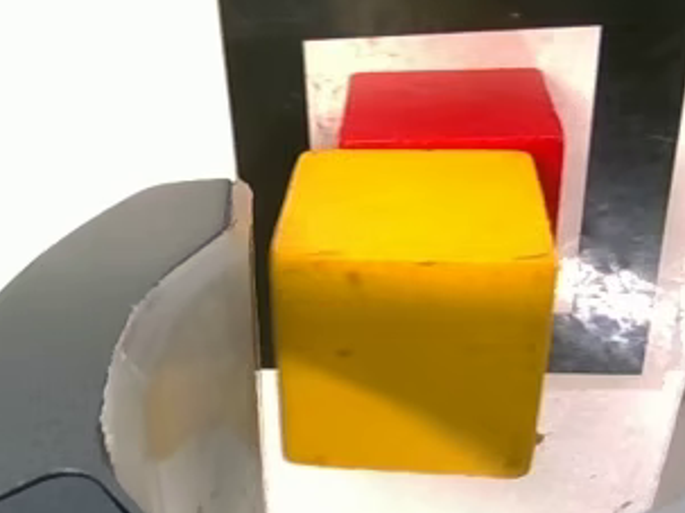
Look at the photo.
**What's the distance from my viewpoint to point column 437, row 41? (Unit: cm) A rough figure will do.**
About 19 centimetres

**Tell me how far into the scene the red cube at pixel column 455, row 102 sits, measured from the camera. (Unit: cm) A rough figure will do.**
About 18 centimetres

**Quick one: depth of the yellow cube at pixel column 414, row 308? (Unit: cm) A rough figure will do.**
About 13 centimetres

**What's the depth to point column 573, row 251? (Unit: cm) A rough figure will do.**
About 22 centimetres

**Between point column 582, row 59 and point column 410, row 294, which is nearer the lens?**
Point column 410, row 294

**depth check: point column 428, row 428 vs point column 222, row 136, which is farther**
Point column 222, row 136

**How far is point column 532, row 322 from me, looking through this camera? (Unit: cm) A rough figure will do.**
About 13 centimetres

